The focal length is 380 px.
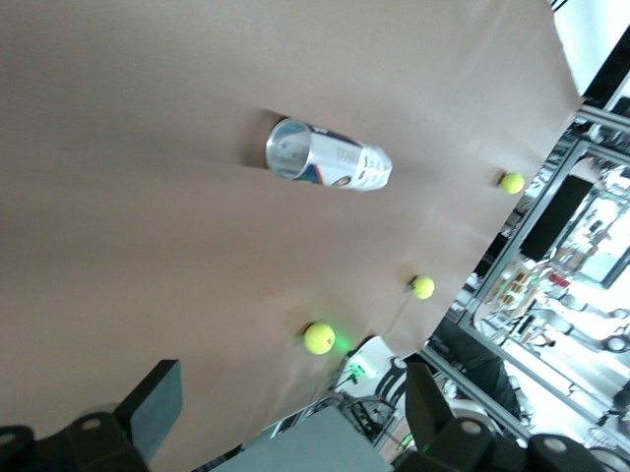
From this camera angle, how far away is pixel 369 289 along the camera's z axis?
98.2 centimetres

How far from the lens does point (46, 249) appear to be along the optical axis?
1.222 feet

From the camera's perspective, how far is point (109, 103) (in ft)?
1.124

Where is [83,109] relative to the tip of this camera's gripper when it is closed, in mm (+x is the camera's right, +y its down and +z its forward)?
(-195, -177, 166)

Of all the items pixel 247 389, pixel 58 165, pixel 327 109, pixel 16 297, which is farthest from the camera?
pixel 247 389

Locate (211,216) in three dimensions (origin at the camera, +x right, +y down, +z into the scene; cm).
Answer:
(-13.9, -3.0, 49.5)

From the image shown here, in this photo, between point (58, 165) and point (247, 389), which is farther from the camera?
point (247, 389)

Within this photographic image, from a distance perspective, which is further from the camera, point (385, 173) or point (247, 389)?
point (247, 389)

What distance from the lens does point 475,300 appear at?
2.249 m

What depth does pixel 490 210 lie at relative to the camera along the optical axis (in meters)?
1.359

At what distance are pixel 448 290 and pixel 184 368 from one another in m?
1.198

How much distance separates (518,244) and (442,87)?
167.0 cm

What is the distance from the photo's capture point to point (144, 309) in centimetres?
49.9

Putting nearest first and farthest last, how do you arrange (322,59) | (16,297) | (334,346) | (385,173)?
(16,297) → (322,59) → (385,173) → (334,346)

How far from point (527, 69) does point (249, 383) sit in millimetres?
985

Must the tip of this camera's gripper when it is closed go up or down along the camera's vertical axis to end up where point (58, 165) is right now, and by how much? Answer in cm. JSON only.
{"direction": "up", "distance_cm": 13.0}

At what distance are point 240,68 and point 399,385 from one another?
95.0 centimetres

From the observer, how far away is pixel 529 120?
1127 mm

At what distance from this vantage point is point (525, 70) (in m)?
0.918

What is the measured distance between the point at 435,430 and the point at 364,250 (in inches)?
28.91

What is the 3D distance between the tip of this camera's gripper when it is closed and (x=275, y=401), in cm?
86.5

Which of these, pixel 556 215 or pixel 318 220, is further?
pixel 556 215

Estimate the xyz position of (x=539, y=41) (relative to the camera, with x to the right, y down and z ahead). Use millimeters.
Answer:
(522, -467, 889)

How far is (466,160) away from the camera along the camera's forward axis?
38.04 inches

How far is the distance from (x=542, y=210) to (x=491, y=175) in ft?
3.603

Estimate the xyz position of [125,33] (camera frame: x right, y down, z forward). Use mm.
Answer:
(-164, -176, 322)

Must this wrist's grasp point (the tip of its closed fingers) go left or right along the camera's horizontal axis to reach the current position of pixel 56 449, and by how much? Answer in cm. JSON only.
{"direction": "left", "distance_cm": 6.0}
